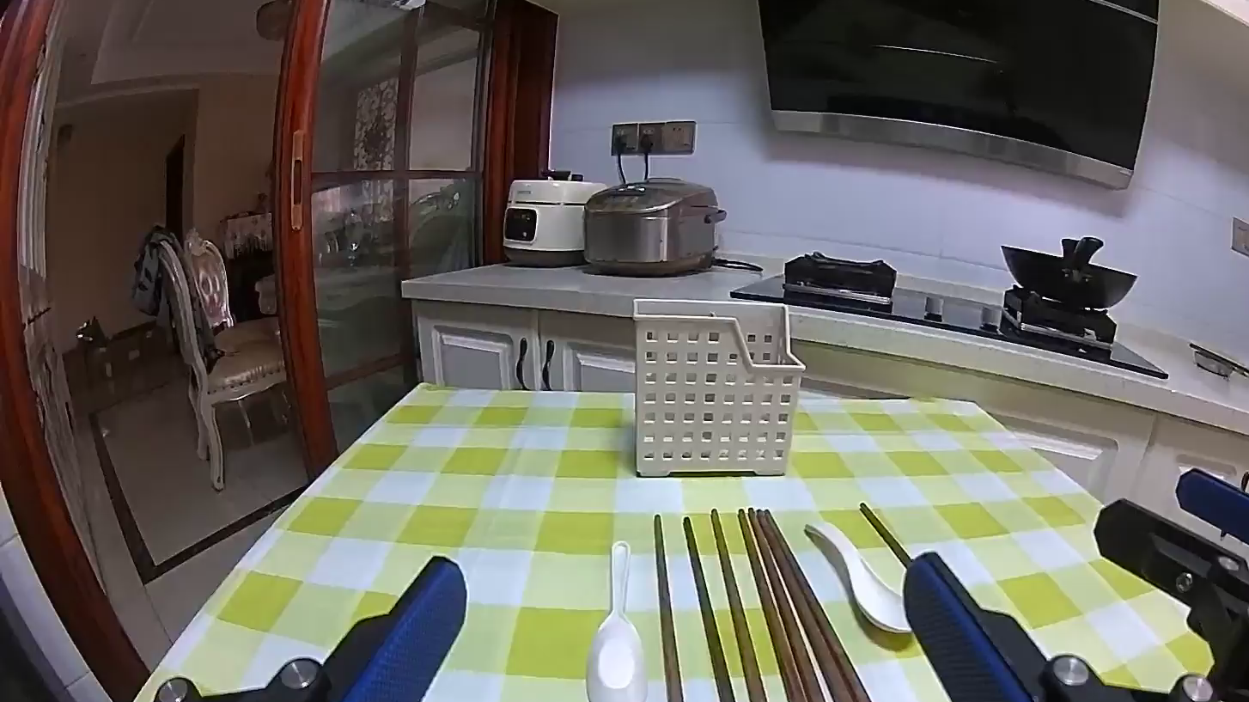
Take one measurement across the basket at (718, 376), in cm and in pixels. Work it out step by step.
Real size ≈ 14.1 cm
Edge pixels: (635, 387), (799, 386)
Apparent size = √((799 - 635)² + (387 - 386)²) = 164 px
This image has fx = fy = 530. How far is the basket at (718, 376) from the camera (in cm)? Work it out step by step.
Depth = focal length · real size / apparent size = 530 · 14.1 / 164 = 45.6 cm
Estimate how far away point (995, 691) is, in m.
0.067
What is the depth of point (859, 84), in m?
0.974
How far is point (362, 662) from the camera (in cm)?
6.9
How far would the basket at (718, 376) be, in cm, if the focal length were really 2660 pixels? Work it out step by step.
Depth = focal length · real size / apparent size = 2660 · 14.1 / 164 = 228.7 cm
